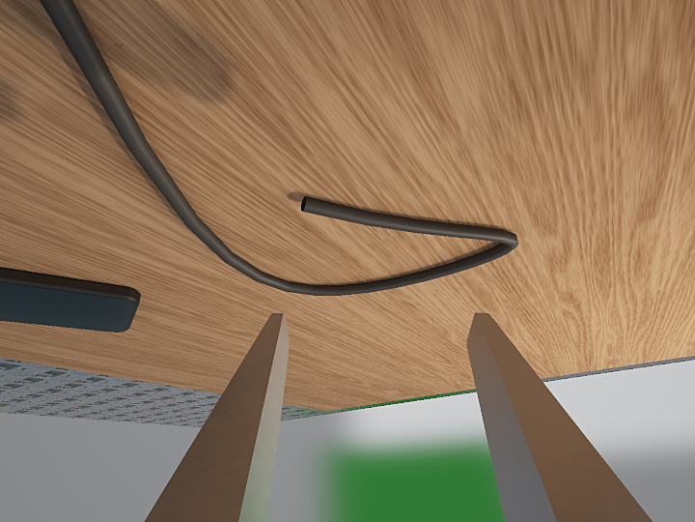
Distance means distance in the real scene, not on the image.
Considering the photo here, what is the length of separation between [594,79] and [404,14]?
68 millimetres

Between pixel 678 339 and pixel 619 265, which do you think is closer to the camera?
pixel 619 265

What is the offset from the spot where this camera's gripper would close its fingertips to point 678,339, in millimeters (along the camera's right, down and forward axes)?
(341, 63, 305)

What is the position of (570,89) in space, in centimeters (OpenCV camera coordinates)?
(7.3, -5.6, 13.2)

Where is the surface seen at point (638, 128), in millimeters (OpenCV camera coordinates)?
(107, -49, 149)

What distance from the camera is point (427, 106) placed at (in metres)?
0.134

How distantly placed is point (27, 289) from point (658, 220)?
0.335m

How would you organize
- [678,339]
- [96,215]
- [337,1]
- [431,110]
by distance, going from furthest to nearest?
[678,339] > [96,215] > [431,110] > [337,1]

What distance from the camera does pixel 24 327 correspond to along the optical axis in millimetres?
286

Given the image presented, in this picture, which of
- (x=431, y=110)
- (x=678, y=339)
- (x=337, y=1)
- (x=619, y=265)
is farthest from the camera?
(x=678, y=339)

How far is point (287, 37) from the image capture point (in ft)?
0.363

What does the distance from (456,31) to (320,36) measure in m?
0.037

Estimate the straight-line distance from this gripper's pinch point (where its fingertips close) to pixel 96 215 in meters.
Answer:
0.137

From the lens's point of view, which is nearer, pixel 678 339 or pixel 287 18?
pixel 287 18

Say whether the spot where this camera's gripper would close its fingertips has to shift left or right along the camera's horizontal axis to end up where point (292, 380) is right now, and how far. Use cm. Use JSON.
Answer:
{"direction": "left", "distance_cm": 7.6}

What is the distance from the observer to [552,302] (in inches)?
12.00

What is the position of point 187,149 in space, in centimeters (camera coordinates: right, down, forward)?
(-5.7, -4.0, 14.5)

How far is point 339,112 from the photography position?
134 millimetres

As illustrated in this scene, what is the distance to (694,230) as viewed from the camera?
0.220 meters

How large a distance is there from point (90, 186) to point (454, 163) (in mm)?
144

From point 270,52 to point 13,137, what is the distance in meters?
0.095

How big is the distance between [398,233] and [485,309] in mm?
143

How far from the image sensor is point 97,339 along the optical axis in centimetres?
31.9

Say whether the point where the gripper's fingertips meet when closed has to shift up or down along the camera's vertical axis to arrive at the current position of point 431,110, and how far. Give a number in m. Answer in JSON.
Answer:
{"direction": "up", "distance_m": 0.071}

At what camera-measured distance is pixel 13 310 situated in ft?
0.788

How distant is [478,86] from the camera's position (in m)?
0.129

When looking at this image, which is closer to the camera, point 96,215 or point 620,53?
point 620,53
